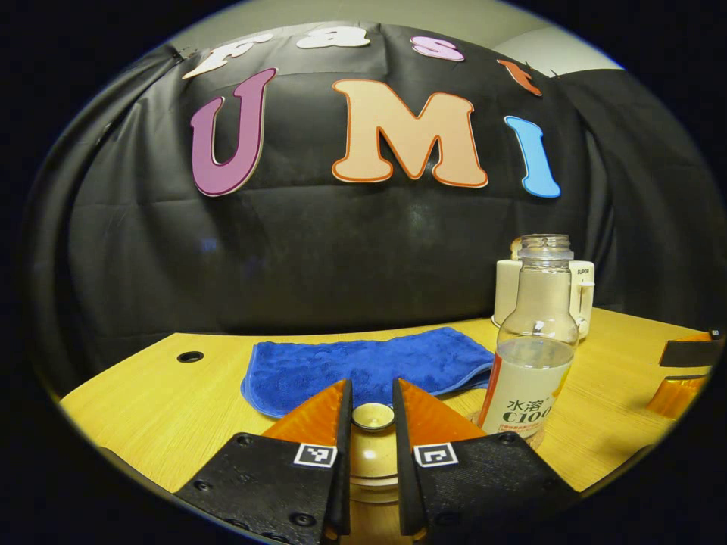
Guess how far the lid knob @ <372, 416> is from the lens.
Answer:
roughly 12.0 cm
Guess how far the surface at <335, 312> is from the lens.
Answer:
roughly 48.8 cm
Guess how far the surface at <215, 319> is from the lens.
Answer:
roughly 46.7 cm
